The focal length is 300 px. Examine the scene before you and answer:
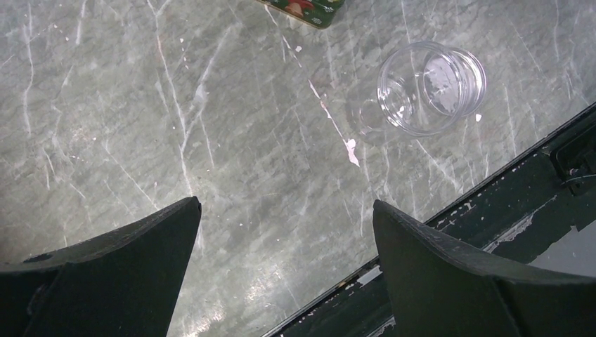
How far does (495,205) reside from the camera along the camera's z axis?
0.386 metres

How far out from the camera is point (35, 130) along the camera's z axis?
0.299m

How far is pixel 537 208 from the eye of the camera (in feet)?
1.292

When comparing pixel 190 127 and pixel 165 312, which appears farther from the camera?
pixel 190 127

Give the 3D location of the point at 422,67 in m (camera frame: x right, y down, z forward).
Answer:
(0.155, -0.128, 0.374)

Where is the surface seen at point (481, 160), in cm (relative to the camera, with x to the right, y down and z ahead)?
(23.6, -1.3, 38.5)

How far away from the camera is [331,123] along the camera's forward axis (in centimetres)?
35.2

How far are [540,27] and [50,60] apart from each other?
23.34 inches

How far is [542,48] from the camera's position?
40.5cm

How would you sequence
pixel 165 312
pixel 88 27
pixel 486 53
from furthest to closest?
pixel 486 53 > pixel 88 27 > pixel 165 312

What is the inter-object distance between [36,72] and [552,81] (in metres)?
0.616

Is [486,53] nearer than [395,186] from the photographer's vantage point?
No

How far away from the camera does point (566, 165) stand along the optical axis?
395mm

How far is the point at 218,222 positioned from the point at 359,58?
0.820 ft

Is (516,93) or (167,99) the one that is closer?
(167,99)

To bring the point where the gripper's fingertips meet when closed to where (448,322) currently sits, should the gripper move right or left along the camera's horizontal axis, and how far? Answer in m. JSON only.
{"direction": "right", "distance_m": 0.044}

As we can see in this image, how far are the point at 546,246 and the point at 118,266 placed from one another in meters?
0.493

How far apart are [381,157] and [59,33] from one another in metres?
0.369

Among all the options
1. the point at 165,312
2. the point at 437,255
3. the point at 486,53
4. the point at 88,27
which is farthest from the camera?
the point at 486,53

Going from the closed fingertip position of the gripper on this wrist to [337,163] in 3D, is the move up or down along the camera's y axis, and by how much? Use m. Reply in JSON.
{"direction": "up", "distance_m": 0.025}

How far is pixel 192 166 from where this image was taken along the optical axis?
32.4 cm

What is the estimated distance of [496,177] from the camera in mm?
389

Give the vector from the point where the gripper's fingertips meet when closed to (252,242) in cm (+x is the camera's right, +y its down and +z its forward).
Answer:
(-4.3, 6.2, 18.4)

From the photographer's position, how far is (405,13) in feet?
1.219

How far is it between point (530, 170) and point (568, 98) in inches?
4.64

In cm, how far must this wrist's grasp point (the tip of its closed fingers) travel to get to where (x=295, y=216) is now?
19.6

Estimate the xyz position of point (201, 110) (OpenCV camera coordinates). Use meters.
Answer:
(-0.103, -0.065, 0.327)
